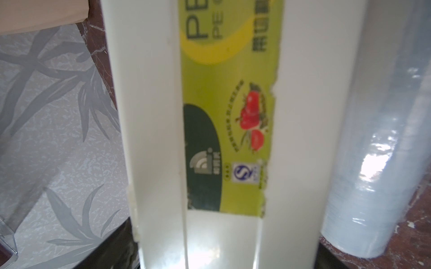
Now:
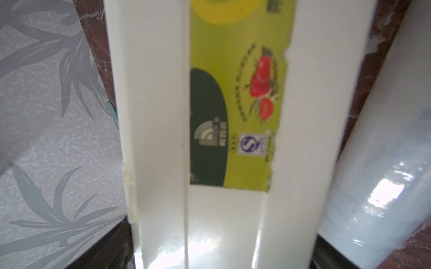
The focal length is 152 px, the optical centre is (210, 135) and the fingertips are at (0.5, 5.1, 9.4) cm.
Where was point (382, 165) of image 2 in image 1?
[364, 141]
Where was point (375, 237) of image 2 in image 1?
[371, 212]
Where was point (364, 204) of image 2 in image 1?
[353, 181]
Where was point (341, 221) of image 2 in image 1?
[338, 201]
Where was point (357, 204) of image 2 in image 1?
[347, 182]
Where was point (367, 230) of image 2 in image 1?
[362, 206]
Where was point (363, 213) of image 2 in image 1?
[354, 189]
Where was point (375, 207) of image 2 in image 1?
[362, 182]
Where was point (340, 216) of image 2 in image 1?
[336, 197]
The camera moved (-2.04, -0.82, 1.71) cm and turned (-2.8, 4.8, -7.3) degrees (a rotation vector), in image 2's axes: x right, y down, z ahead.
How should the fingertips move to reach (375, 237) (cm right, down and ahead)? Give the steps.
Match in image 1: (371, 212)
Lens distortion: small
Without the rotation = (371, 212) rotated by (2.8, -4.8, 7.3) degrees = (334, 215)
Shift in x = 334 − 375 = -41 px
Pixels from centre = 334 − 210 = 124 px
Depth = (focal length × move right − pixels from centre × move ahead) / shift = (152 × (-2.04) − 124 × 1.71) / (-41) = (-310.08 − 212.04) / (-41) = -522.12 / (-41) = 12.7 cm
Right of the camera ≈ 13.9 cm
Down from the camera ≈ 8.0 cm
Offset = (right, down, depth) − fingertips = (13.9, 8.0, 12.7) − (0.5, 5.1, 9.4) = (13.4, 2.9, 3.3) cm
Would the fingertips close on that exact spot? no
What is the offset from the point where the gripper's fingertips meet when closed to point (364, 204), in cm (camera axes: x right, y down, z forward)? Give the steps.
Match in image 1: (353, 181)
Lens distortion: small
Without the rotation = (353, 181) rotated by (2.8, -4.8, 7.3) degrees = (323, 186)
Shift in x = 323 − 364 = -41 px
Pixels from centre = 323 − 210 = 113 px
Depth = (focal length × move right − pixels from centre × move ahead) / shift = (152 × (-2.04) − 113 × 1.71) / (-41) = (-310.08 − 193.23) / (-41) = -503.31 / (-41) = 12.3 cm
Right of the camera ≈ 12.6 cm
Down from the camera ≈ 5.3 cm
Offset = (right, down, depth) − fingertips = (12.6, 5.3, 12.3) − (0.5, 5.1, 9.4) = (12.1, 0.2, 2.9) cm
Would the fingertips close on that exact spot? no
